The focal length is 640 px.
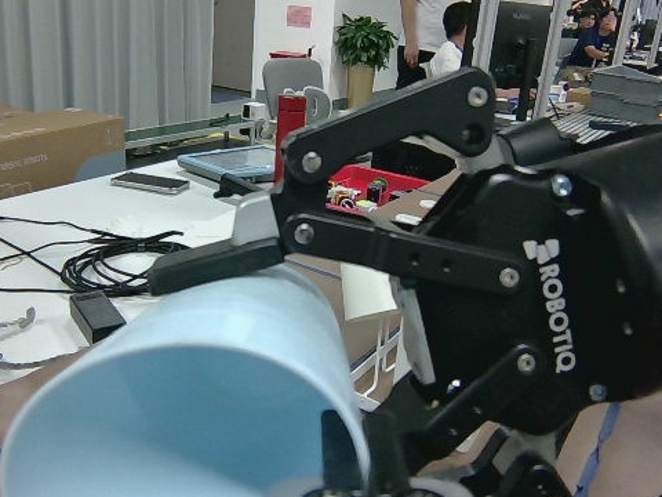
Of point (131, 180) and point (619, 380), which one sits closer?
point (619, 380)

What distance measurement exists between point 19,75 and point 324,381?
13.091ft

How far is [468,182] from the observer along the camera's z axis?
0.601 feet

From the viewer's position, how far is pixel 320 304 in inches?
7.46

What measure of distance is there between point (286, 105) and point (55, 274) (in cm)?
61.0

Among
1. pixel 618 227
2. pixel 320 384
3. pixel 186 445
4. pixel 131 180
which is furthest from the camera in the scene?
pixel 131 180

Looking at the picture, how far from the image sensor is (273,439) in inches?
7.83

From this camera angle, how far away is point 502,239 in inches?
7.06

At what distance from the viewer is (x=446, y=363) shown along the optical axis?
0.18 meters

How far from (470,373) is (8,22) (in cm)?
393.8

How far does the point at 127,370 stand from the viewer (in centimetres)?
17.5

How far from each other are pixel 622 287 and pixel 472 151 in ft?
0.17

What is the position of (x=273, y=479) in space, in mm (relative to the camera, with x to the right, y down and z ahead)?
(-17, 68, 193)

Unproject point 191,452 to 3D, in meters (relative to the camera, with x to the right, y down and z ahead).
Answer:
(-0.041, 0.059, 0.187)

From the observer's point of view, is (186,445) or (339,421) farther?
(186,445)

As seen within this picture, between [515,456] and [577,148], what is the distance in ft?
0.33

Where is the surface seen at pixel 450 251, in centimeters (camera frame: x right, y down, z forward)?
(3.2, 0.1, 17.2)

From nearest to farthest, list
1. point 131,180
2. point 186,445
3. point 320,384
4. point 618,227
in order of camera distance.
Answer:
point 320,384 → point 618,227 → point 186,445 → point 131,180

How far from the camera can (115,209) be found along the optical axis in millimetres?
1275

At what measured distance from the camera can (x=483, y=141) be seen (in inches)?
6.99

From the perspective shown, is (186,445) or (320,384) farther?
(186,445)

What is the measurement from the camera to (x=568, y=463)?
567 millimetres

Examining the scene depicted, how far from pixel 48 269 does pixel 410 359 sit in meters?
0.94
